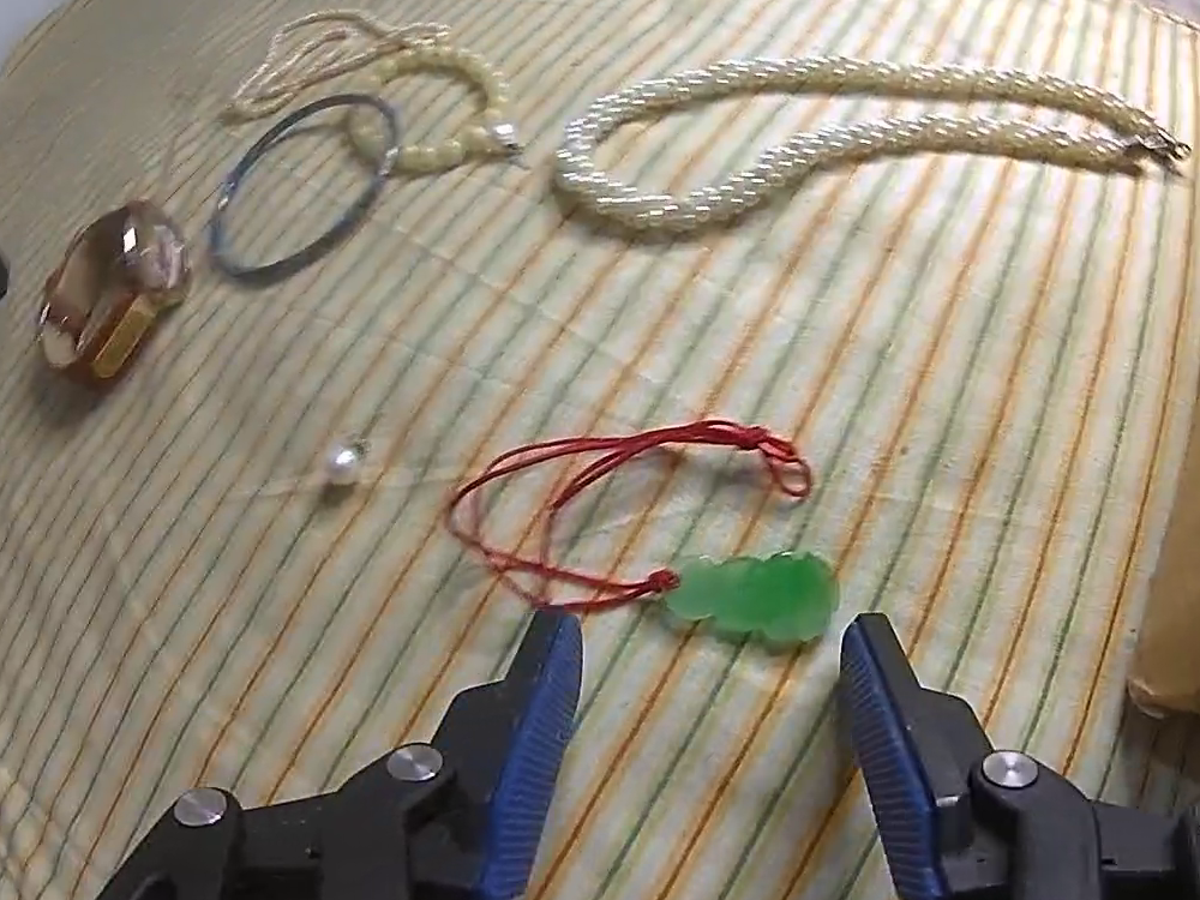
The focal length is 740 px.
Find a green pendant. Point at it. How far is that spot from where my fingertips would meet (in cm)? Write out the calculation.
Where the fingertips would meet: pixel (711, 634), depth ~ 12.9 cm
Green pendant: pixel (760, 599), depth ~ 13.3 cm
Forward = object depth - fingertip depth = 13.3 - 12.9 = 0.4 cm
Right of the fingertips ~ 0.9 cm
Down from the fingertips ~ -0.6 cm
Straight-line distance = sqrt(forward**2 + right**2 + down**2) = sqrt(0.4**2 + 0.9**2 + (-0.6)**2) = 1.2 cm
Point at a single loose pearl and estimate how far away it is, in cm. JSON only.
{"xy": [341, 456], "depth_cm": 14.6}
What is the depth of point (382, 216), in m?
0.18
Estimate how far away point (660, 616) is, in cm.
13.3
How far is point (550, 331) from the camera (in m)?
0.16
